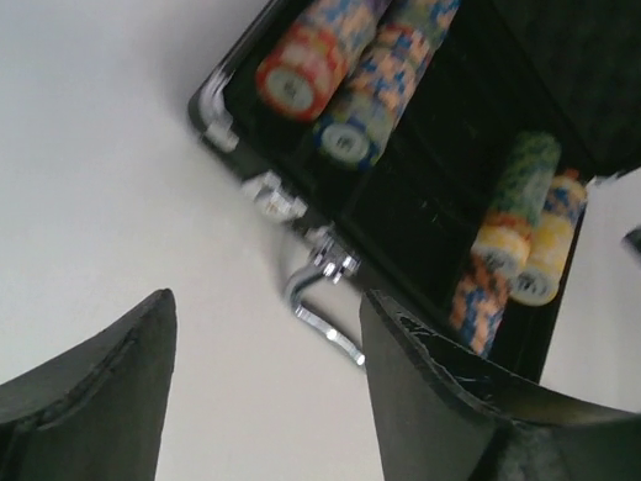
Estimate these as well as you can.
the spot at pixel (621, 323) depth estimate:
55.8 centimeters.
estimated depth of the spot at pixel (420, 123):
36.1 centimeters.
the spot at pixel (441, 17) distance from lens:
33.1 centimeters.
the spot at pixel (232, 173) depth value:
27.8 centimeters.
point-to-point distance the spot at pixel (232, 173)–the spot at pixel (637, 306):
50.1 centimeters.
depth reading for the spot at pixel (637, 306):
58.7 centimeters.
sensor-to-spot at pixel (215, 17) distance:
28.0 centimeters.
